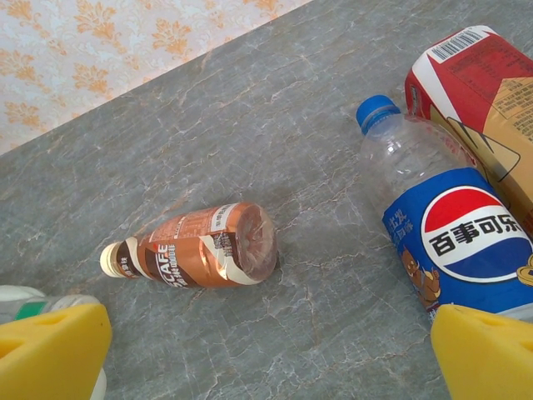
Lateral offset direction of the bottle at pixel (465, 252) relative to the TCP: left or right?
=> Right
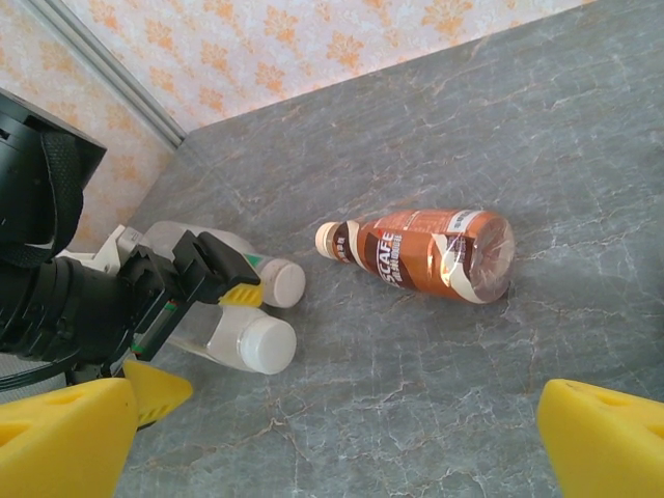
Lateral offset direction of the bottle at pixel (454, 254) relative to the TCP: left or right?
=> Right
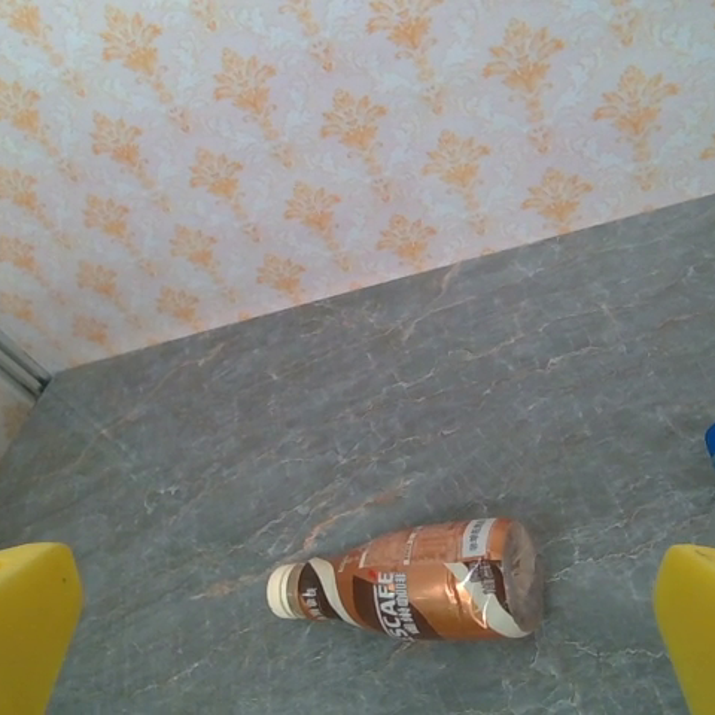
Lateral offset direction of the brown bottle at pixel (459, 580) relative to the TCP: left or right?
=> Right
